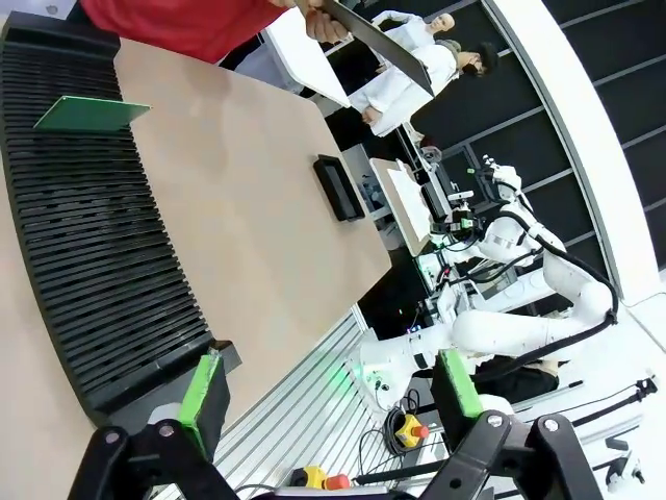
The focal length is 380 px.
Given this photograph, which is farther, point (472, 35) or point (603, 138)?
point (472, 35)

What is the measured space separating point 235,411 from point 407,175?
245.5cm

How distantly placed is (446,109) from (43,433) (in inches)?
192.69

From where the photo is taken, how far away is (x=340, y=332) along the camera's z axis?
1.016m

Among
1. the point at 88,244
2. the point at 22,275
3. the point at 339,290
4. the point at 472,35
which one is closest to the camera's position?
the point at 22,275

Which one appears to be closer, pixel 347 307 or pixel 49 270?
pixel 49 270

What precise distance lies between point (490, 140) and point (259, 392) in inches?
181.45

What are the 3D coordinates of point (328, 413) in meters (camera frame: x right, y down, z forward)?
(-0.010, 0.370, 0.838)

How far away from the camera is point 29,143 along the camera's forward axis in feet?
0.900

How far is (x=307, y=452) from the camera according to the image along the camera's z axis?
714 mm

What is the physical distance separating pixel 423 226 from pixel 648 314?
332.4 cm

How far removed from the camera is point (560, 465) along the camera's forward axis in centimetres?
7.4

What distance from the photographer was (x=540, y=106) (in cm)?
391.4

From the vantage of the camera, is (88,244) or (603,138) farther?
(603,138)

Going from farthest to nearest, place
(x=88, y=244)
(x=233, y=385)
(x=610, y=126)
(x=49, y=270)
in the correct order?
1. (x=610, y=126)
2. (x=233, y=385)
3. (x=88, y=244)
4. (x=49, y=270)

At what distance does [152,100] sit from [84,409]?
0.440 metres

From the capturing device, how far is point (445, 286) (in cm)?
229.1

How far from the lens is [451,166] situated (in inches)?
178.22

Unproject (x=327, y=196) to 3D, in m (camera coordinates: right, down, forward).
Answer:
(-0.013, -0.149, 0.939)

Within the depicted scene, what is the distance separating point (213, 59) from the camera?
70.0cm

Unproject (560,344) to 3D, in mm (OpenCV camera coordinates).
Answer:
(553, 215, 783)

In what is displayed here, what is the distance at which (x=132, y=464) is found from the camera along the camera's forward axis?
8.2 centimetres

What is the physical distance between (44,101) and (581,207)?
508.9 cm
